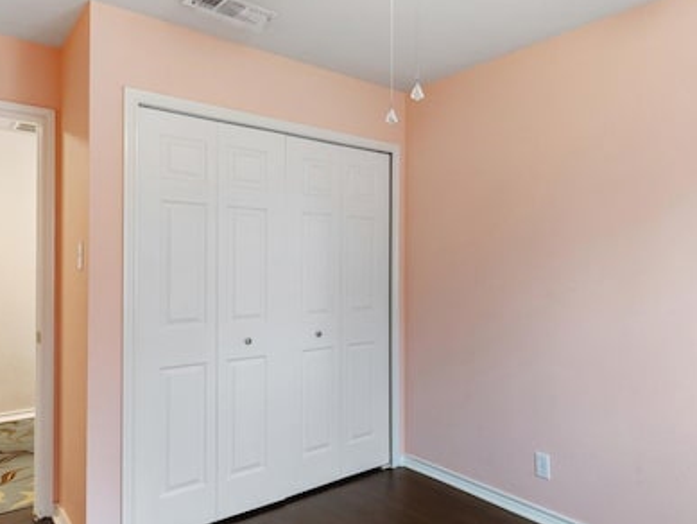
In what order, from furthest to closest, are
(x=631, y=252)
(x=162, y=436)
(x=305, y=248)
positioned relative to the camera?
(x=305, y=248), (x=162, y=436), (x=631, y=252)

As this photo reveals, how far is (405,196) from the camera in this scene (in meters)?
3.46

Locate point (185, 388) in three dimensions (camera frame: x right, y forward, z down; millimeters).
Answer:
(-777, 2635, 620)

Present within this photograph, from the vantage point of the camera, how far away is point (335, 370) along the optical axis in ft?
10.4

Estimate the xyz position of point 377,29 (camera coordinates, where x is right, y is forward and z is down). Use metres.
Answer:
(0.15, 2.56, -1.14)

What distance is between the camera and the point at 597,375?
2.29 m

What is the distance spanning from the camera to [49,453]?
2.91m

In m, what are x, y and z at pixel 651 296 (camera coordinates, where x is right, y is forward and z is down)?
(1.33, 2.10, 0.15)

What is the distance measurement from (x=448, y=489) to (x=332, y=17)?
2.65 metres

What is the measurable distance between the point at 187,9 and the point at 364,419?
244 cm

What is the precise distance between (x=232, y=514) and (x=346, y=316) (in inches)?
48.5

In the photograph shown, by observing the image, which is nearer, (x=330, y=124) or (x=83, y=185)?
(x=83, y=185)

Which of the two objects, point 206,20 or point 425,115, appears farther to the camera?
point 425,115

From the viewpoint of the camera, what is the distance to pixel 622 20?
2.23 meters

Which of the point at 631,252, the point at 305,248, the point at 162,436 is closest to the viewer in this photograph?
the point at 631,252

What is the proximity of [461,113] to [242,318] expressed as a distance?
1.73 meters

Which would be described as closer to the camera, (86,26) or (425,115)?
(86,26)

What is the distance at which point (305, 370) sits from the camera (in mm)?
3054

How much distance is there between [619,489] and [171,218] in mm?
2459

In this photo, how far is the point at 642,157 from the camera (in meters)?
2.14

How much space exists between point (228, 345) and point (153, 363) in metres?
0.36

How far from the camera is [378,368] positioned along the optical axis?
11.1ft

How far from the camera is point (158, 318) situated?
2.57 meters
